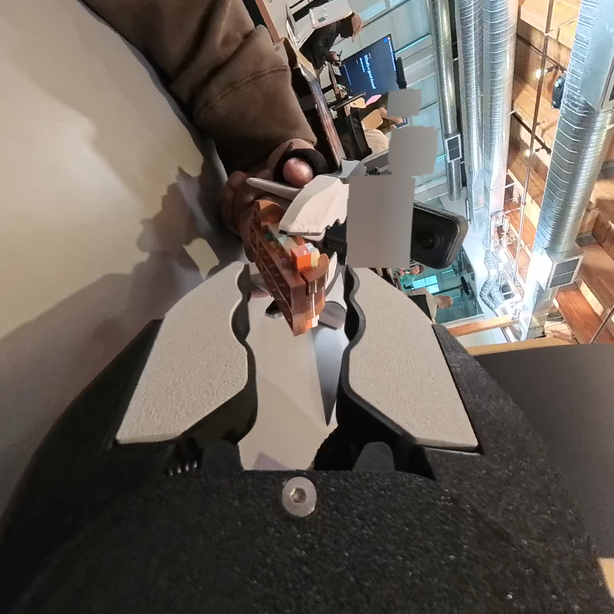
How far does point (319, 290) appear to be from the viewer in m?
0.142

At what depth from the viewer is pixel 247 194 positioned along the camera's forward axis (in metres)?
0.225

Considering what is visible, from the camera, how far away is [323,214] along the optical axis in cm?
15.6

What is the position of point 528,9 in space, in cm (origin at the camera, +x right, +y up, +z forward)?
(269.8, 365.6, 351.9)

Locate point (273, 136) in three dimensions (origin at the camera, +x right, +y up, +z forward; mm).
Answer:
(-31, 153, 259)

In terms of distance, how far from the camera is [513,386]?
0.554 m

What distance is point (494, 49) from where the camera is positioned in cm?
383.3

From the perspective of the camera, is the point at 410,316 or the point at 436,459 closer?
the point at 436,459

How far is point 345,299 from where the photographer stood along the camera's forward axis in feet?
0.410

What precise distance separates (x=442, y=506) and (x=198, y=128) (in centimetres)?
31.2

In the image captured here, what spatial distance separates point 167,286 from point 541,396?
0.623 meters

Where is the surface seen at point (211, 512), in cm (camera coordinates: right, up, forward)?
(-1.5, -3.2, 5.0)

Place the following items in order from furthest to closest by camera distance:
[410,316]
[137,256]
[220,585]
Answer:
1. [137,256]
2. [410,316]
3. [220,585]

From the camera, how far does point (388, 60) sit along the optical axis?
14.863ft

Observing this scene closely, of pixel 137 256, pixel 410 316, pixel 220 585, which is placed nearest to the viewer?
pixel 220 585

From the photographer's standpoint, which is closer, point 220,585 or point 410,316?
point 220,585

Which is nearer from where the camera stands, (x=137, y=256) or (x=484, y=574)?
(x=484, y=574)

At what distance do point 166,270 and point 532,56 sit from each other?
227.10 inches

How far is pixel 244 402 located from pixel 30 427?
0.092m

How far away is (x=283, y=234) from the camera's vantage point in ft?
0.489

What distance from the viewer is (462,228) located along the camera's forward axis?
231 mm

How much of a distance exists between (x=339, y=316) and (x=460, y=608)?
41.2 cm

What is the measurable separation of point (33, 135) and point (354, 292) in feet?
0.529
